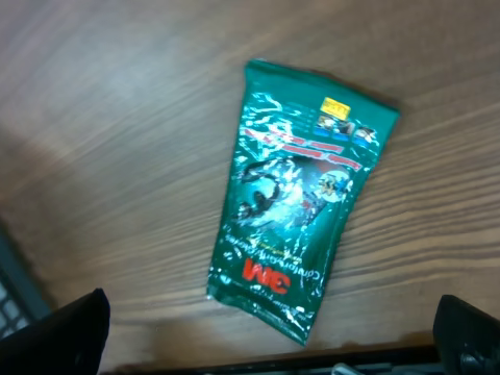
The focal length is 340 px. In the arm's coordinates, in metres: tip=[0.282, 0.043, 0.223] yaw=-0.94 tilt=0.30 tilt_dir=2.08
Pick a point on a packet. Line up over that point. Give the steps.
Packet: pixel (315, 128)
Spot straight below the gripper: (349, 133)
Gap right in the image ~ -0.029 m
Gap up in the image ~ 0.003 m
Image right, in the arm's axes = (cos(yaw), sin(yaw)) = (cos(-0.94), sin(-0.94)) = (0.590, -0.808)
Image up, in the arm's axes = (-sin(yaw), cos(yaw)) = (0.808, 0.590)
Move = gap right * image right + gap up * image up = -0.029 * (0.590, -0.808) + 0.003 * (0.808, 0.590) = (-0.015, 0.025) m
Goal = tip + move = (0.282, 0.043) + (-0.015, 0.025) = (0.267, 0.068) m
Distance to move = sqrt((-0.015)**2 + 0.025**2) = 0.029 m
Lined up before the move (within 0.02 m)? 0.029 >= 0.02, so no
